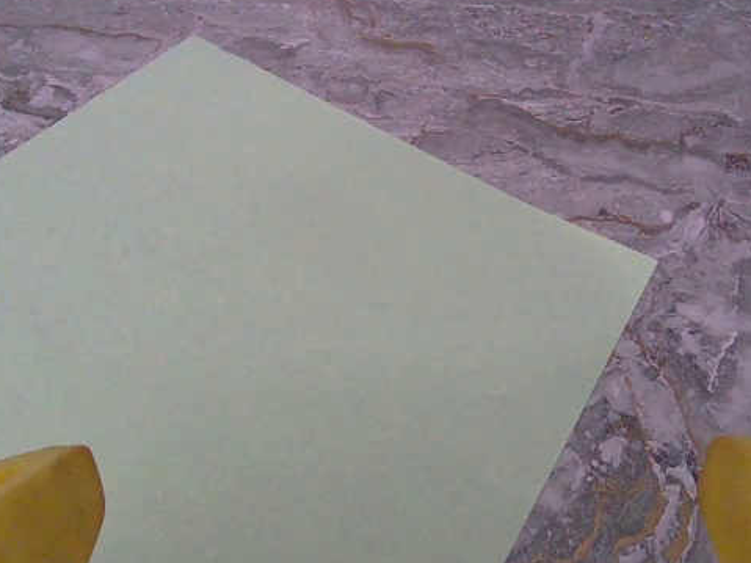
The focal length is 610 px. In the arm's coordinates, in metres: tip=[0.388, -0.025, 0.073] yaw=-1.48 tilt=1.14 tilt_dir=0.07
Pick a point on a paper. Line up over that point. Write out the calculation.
Paper: pixel (322, 353)
Where the gripper would land: (389, 561)
Error right in the image: about -0.018 m
Error up in the image: about 0.051 m
Image right, in the arm's axes = (cos(yaw), sin(yaw)) = (cos(-1.48), sin(-1.48)) = (0.091, -0.996)
Image up, in the arm's axes = (-sin(yaw), cos(yaw)) = (0.996, 0.091)
Move = error right * image right + error up * image up = -0.018 * (0.091, -0.996) + 0.051 * (0.996, 0.091) = (0.049, 0.023) m
Target = tip + move = (0.388, -0.025) + (0.049, 0.023) = (0.437, -0.002) m
Length of the move = sqrt(0.049^2 + 0.023^2) = 0.054 m
Lined up before moving (within 0.02 m)? 0.054 >= 0.02, so no
